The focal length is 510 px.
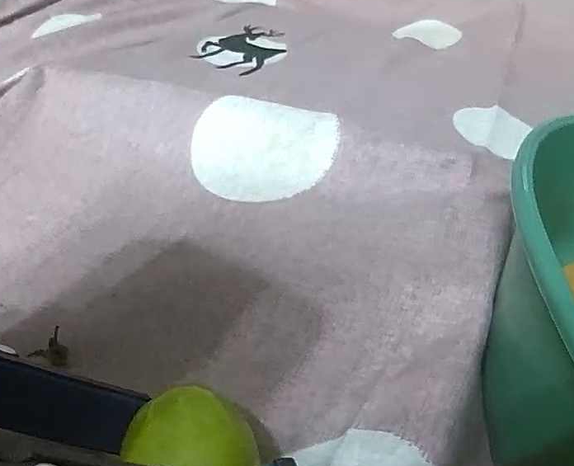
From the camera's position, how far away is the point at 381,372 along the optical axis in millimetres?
140

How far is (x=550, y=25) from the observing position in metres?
0.428

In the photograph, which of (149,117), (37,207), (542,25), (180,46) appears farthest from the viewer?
(542,25)

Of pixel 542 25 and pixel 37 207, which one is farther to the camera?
pixel 542 25

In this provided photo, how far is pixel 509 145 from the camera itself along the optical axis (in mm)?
305

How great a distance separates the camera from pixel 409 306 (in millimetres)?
156

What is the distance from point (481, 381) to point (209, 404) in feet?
0.260

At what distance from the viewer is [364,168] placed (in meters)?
0.221

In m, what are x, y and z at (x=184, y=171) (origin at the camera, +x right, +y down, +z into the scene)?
(-0.047, -0.029, 0.233)

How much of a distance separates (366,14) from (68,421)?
49.6cm

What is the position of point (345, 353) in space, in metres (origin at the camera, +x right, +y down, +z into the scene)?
(0.018, 0.035, 0.149)

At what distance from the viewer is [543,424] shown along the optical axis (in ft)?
0.349

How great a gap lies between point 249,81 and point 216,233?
0.169m

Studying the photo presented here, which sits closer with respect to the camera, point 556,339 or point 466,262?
point 556,339

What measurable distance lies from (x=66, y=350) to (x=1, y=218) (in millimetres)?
94

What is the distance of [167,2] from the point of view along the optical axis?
480 mm

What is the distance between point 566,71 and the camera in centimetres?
40.7

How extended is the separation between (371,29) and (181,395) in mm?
436

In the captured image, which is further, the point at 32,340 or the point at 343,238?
the point at 343,238

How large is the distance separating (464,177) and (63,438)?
0.182 metres

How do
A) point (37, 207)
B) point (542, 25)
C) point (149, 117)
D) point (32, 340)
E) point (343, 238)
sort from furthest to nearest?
point (542, 25), point (149, 117), point (37, 207), point (343, 238), point (32, 340)

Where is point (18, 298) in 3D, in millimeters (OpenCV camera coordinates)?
(-103, 22, 175)

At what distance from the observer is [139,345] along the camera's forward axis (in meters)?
0.160
